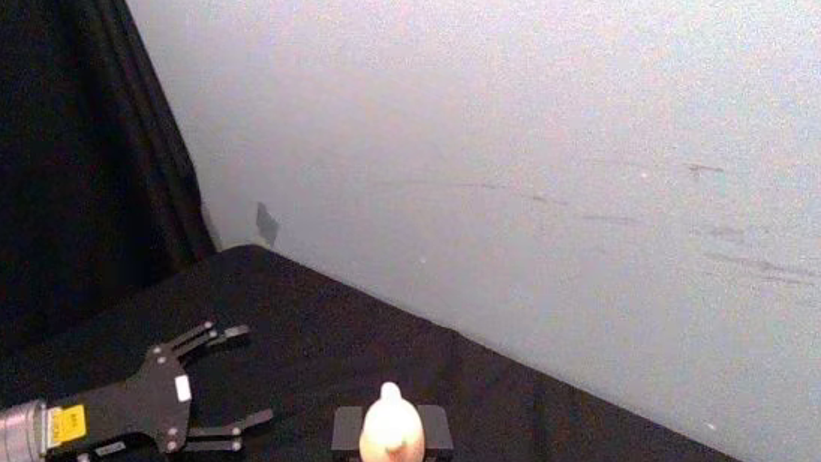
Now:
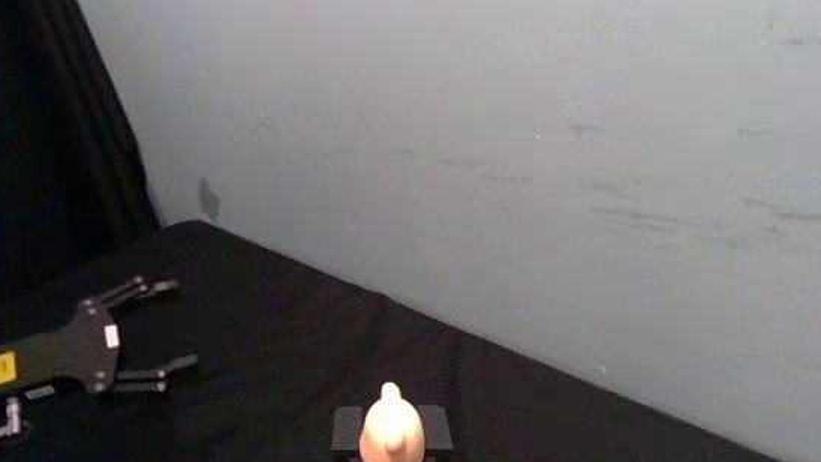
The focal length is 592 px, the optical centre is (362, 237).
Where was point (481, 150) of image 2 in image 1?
[576, 188]
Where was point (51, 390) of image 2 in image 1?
[121, 447]
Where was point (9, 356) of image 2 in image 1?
[79, 409]
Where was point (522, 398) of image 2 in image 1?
[619, 457]
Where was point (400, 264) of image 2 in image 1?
[475, 302]
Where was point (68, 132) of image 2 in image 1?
[125, 156]
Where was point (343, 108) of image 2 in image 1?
[418, 139]
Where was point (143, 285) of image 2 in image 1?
[212, 331]
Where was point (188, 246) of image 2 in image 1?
[245, 273]
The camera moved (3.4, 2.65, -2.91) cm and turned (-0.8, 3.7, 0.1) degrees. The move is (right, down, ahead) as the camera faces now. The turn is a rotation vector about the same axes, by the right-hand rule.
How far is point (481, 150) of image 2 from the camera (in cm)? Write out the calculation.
Match in image 1: (576, 188)
Lens distortion: small
With the camera's turn undone = (576, 188) rotated by (0.8, -3.7, -0.1) degrees = (534, 180)
Disparity in x = 534 - 481 = 53 px
Pixels from centre = 534 - 362 = 172 px
Depth = (focal length * move right - pixels from centre * move ahead) / disparity = (592 * 3.4 - 172 * (-2.91)) / 53 = (2012.8 - (-500.52)) / 53 = 2513.32 / 53 = 47.4 cm
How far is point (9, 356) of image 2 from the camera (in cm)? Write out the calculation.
Match in image 1: (79, 409)
Lens distortion: small
With the camera's turn undone = (79, 409) rotated by (0.8, -3.7, -0.1) degrees = (32, 406)
Disparity in y = 406 - 356 = 50 px
Pixels from centre = 406 - 237 = 169 px
Depth = (focal length * move down - pixels from centre * move ahead) / disparity = (592 * 2.65 - 169 * (-2.91)) / 50 = (1568.8 - (-491.79)) / 50 = 2060.59 / 50 = 41.2 cm
